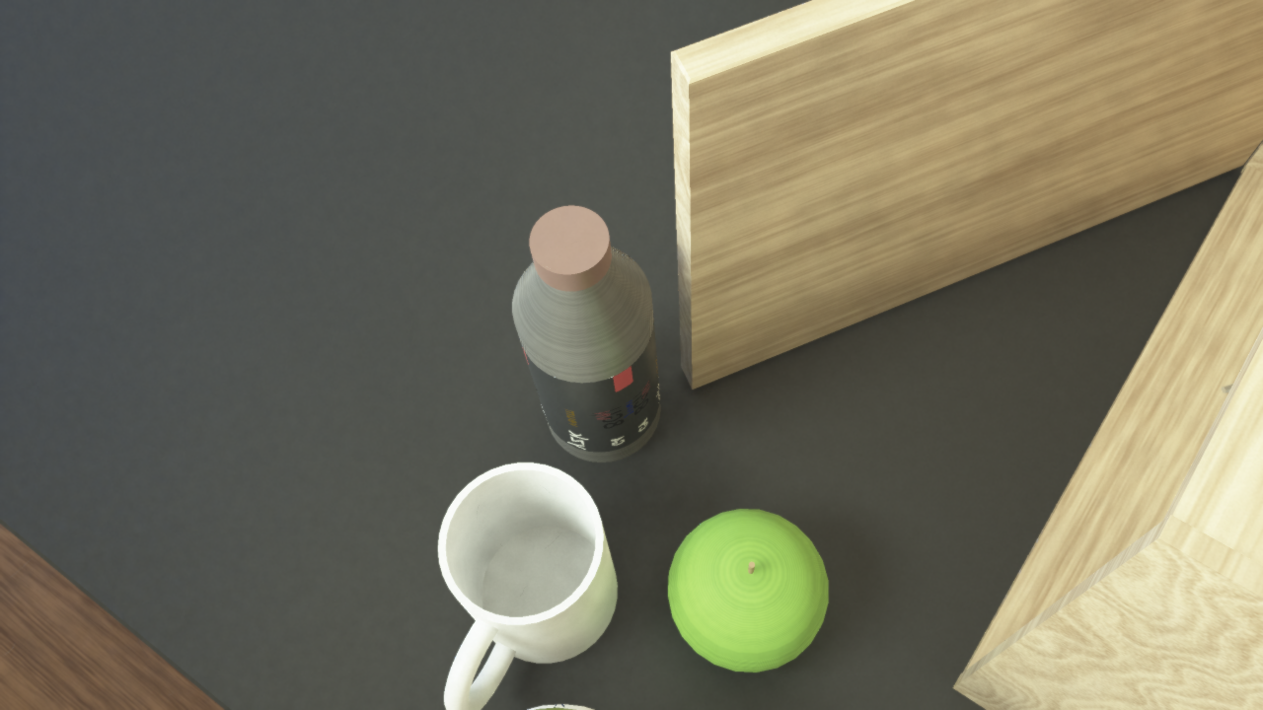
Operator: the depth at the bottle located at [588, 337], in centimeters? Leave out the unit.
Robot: 44
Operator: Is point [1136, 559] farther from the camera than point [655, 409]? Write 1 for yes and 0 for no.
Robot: 0
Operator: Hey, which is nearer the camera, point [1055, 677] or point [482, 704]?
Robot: point [1055, 677]
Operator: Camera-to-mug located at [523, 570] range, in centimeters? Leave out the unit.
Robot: 52
